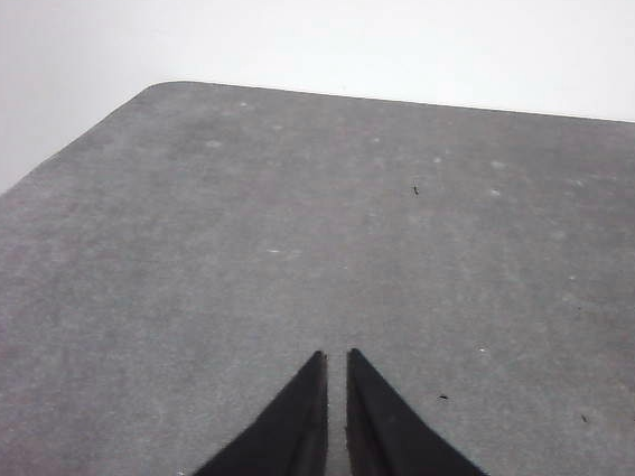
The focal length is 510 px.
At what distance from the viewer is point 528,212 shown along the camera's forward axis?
1.484 feet

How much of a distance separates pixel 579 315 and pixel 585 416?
0.290 feet

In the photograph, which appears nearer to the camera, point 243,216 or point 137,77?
point 243,216

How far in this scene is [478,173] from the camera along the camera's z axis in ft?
1.71

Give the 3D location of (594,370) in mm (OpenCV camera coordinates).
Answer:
(160, 77, 289)

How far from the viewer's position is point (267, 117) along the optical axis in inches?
24.96

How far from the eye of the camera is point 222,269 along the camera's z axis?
35.8cm

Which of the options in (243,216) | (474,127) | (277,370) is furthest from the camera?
(474,127)

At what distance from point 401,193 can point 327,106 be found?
0.850 feet

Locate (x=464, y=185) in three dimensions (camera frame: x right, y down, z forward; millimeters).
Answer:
(143, -52, 492)

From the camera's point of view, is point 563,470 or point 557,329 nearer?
point 563,470

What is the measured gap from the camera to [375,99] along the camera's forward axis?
0.71 metres

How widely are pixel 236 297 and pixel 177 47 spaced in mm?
496

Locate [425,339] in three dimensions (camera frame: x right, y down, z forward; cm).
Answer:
(6.5, 6.2, 30.5)

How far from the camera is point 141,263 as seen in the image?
1.179 ft

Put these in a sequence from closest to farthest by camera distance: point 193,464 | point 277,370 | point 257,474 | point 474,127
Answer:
point 257,474, point 193,464, point 277,370, point 474,127

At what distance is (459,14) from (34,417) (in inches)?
24.74

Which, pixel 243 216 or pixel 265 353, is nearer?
pixel 265 353

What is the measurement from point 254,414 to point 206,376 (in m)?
0.04

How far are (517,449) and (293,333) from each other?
13.5cm

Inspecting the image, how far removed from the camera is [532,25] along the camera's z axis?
0.64 metres

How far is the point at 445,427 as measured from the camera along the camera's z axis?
0.25m

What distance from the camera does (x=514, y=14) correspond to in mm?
639
